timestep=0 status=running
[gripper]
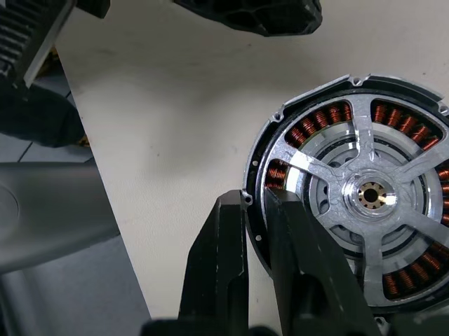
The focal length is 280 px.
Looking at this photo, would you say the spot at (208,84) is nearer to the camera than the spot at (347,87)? no
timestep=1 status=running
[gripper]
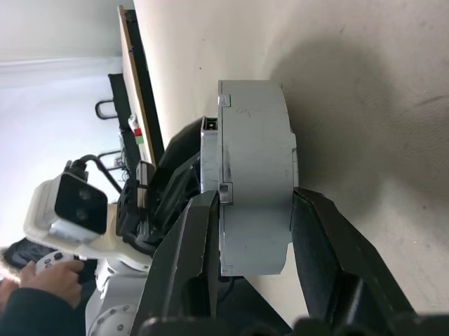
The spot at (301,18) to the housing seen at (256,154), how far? approximately 6.7 cm
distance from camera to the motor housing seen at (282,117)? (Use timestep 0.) approximately 9.9 cm
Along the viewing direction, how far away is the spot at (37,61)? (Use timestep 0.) approximately 7.9 cm
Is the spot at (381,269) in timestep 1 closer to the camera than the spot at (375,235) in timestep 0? yes
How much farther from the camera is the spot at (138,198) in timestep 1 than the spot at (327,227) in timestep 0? 10.5 cm
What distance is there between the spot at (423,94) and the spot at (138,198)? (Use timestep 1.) approximately 17.1 cm
